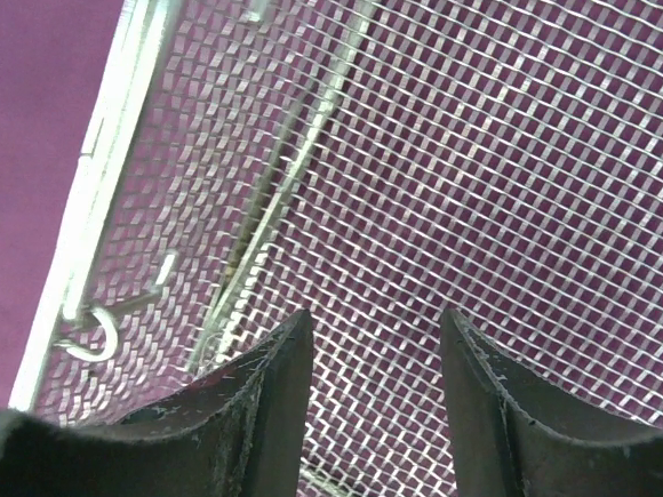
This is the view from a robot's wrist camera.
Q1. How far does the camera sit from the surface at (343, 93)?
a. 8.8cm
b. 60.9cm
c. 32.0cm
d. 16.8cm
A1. d

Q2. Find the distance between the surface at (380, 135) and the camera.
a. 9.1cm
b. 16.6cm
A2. b

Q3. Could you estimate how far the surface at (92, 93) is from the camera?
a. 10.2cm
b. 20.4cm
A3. b

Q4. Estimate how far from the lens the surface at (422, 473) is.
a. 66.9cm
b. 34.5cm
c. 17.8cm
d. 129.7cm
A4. c

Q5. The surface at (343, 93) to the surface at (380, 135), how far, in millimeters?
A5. 19mm.

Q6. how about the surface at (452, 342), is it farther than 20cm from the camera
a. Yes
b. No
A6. b

